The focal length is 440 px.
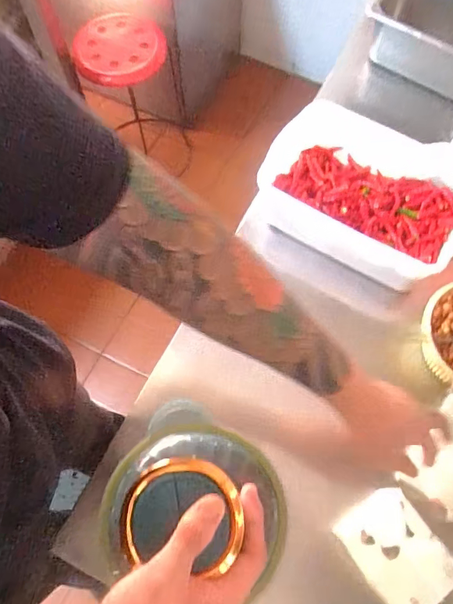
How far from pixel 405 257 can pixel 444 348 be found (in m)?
0.13

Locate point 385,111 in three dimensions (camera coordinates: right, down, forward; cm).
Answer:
(29.7, -35.1, 86.1)

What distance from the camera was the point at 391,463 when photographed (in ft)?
1.56

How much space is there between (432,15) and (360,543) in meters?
0.85

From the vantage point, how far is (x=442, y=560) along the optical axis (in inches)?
18.72

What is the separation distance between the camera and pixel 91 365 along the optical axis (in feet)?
4.87

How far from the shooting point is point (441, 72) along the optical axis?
30.07 inches

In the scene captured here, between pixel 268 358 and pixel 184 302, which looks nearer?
pixel 184 302

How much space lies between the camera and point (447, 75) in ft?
2.51

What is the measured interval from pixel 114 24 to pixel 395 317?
1.24m

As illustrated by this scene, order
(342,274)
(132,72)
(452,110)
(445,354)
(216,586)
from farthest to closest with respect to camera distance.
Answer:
(132,72) → (452,110) → (342,274) → (445,354) → (216,586)

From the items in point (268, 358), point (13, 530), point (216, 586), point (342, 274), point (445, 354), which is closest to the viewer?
point (216, 586)

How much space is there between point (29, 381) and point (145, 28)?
1269 millimetres

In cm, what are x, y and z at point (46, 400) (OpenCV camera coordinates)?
(-21.4, 11.9, 51.6)

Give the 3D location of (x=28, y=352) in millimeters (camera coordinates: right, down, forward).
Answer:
(-231, 61, 518)

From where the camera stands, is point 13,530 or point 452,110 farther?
point 452,110

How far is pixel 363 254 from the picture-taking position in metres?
0.65

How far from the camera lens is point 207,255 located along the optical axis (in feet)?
1.06

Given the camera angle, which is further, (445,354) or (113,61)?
(113,61)

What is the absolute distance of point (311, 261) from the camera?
728 mm

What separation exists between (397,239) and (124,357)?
1051mm

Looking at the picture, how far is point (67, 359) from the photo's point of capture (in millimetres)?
608

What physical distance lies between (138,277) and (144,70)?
47.64 inches
